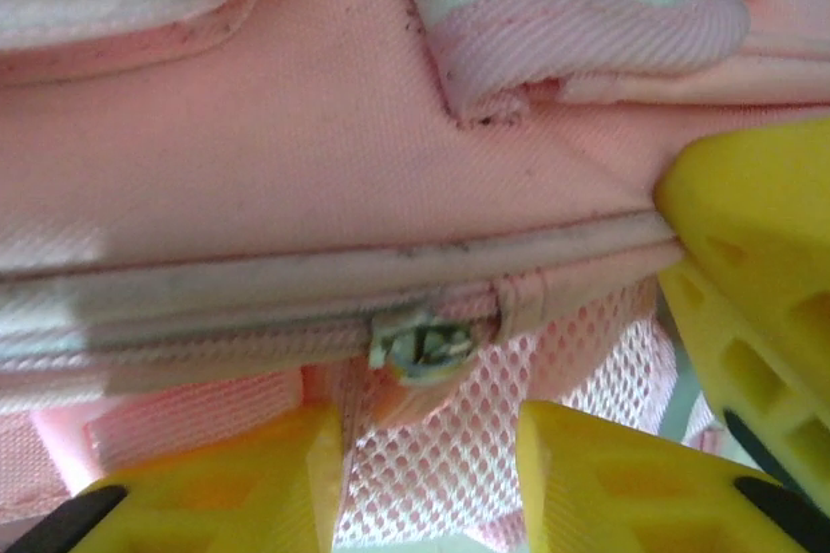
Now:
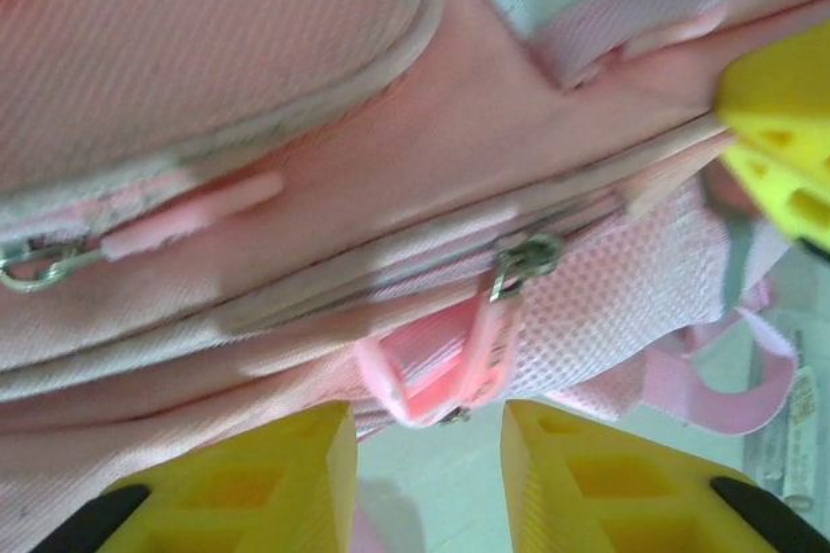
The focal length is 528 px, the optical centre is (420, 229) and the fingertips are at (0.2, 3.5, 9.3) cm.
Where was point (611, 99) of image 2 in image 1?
[527, 154]
